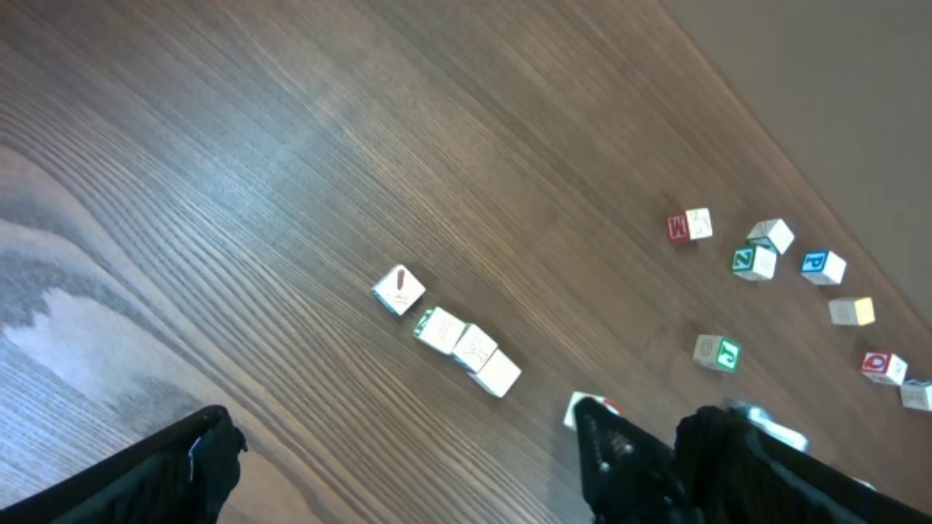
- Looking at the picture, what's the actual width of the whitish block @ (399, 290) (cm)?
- ~3.3 cm
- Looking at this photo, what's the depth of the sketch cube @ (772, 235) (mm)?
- ~517 mm
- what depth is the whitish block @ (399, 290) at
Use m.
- ~0.382 m
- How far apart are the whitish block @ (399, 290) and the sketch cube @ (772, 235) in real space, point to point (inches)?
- ~16.4 in
